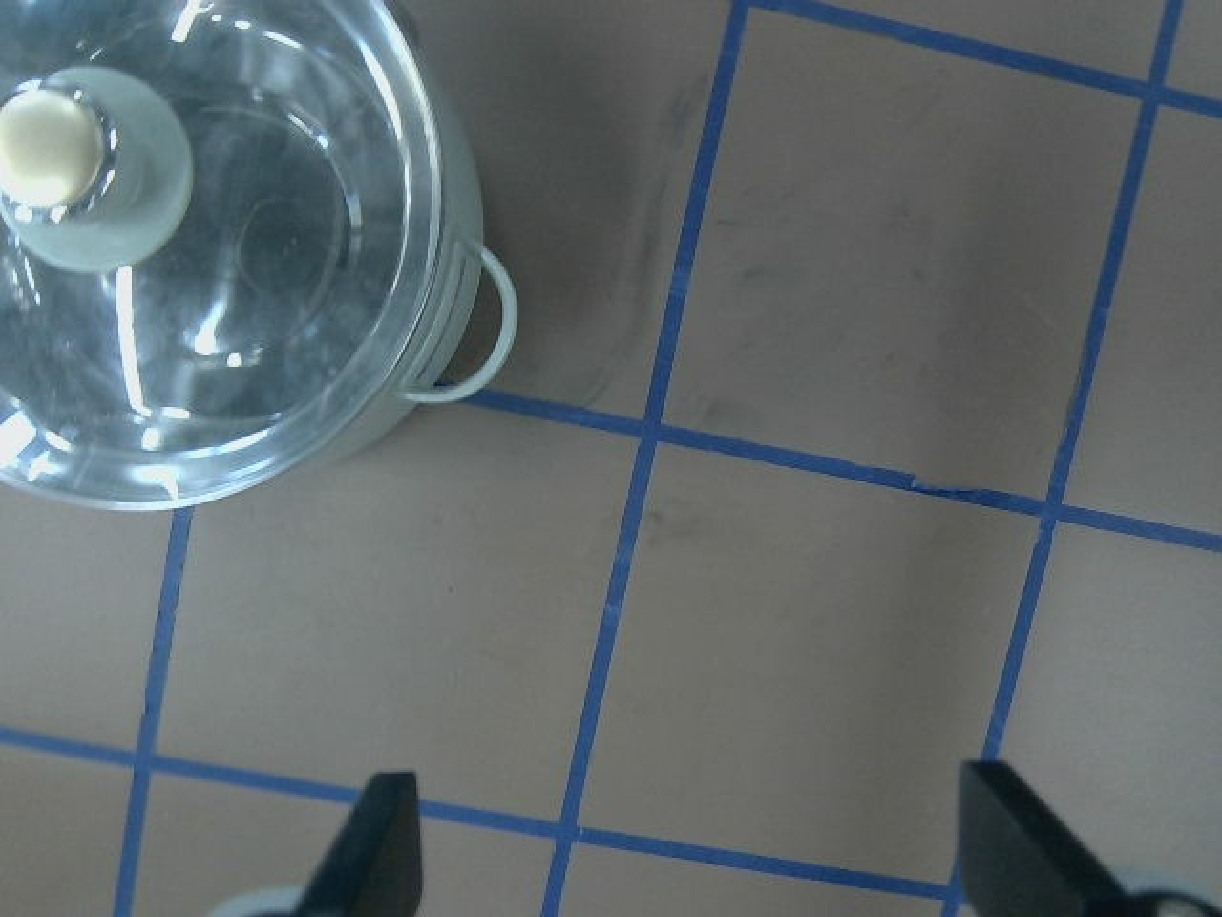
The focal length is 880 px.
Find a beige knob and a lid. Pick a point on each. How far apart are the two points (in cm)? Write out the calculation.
Beige knob: at (52, 151), depth ≈ 28.0 cm
Lid: at (231, 352), depth ≈ 37.6 cm
Gap across the image ≈ 5.6 cm
Depth gap = 37.6 - 28.0 = 9.6 cm
Total distance = √(gap across the image² + depth gap²) = √(5.6² + 9.6²) = 11.1 cm
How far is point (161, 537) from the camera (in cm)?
49.1
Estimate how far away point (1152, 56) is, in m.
0.483
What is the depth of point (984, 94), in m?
0.482
